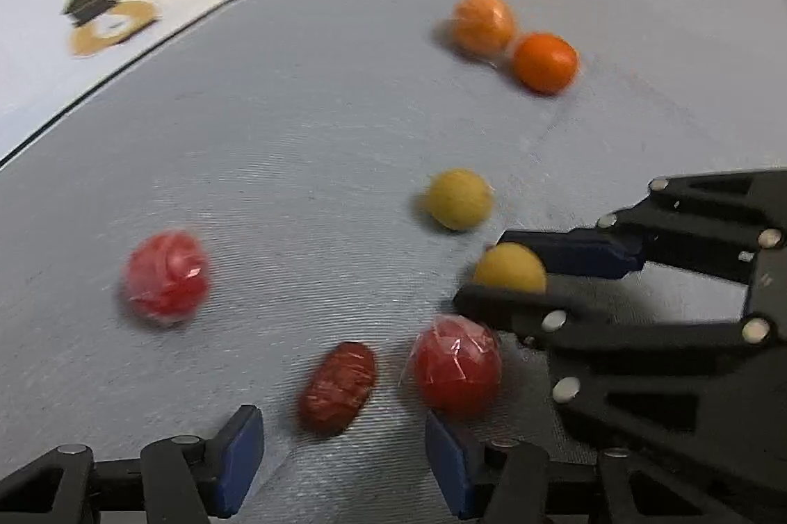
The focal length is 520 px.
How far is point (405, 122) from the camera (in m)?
0.236
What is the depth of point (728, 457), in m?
0.086
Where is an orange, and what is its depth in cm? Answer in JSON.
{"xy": [543, 59], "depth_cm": 24.8}
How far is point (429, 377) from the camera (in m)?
0.161
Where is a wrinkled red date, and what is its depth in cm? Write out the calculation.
Pixel: (342, 382)
Endpoints: (311, 430), (366, 347)
Size in pixels = √((366 − 311)² + (430 − 347)²) = 100 px
Physical size ≈ 3.3 cm
Distance from the camera = focal length × physical size ÷ size in pixels = 520 × 3.3 ÷ 100 = 17.2 cm
